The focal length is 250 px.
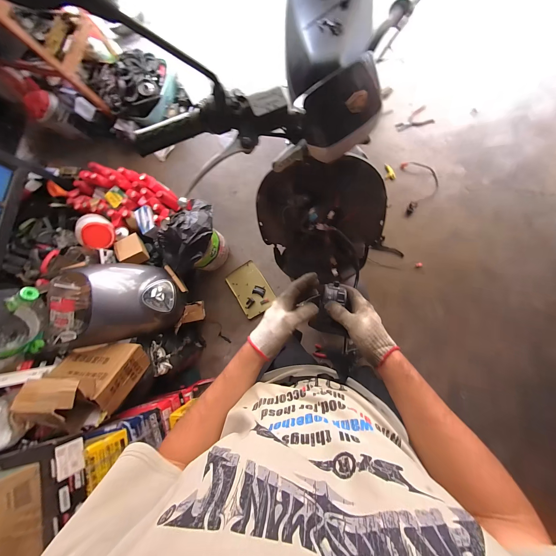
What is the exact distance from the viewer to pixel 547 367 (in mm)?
1230

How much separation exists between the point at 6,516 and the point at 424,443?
952mm

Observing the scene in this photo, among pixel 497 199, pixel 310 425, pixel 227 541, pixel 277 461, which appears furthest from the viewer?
pixel 497 199

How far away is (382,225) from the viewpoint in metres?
0.71

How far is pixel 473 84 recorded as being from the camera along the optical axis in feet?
5.35

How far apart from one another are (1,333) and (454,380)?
2.43 meters

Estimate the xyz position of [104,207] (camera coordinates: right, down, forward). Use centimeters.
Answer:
(-111.3, -45.3, 160.2)

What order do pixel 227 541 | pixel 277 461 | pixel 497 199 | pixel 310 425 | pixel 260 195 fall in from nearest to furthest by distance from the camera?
pixel 227 541 → pixel 277 461 → pixel 310 425 → pixel 260 195 → pixel 497 199

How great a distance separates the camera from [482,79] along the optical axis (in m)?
1.68

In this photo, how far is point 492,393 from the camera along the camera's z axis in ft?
4.29

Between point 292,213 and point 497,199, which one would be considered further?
point 497,199

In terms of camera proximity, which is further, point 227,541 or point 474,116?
point 474,116

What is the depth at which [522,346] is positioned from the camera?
127.4cm

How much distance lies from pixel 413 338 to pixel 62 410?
1.58m

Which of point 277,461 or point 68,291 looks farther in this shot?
point 68,291

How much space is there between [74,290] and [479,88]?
265.5 centimetres

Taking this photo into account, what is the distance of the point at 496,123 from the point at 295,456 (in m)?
2.13

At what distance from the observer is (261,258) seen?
1594 millimetres

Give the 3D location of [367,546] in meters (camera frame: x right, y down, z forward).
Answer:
(0.065, 0.193, 0.179)

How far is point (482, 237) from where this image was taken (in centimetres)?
139.6

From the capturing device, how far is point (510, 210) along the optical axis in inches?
54.19

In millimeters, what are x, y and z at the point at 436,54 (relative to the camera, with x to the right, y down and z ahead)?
(1112, -1568, 1746)

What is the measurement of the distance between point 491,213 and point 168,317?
1.89m
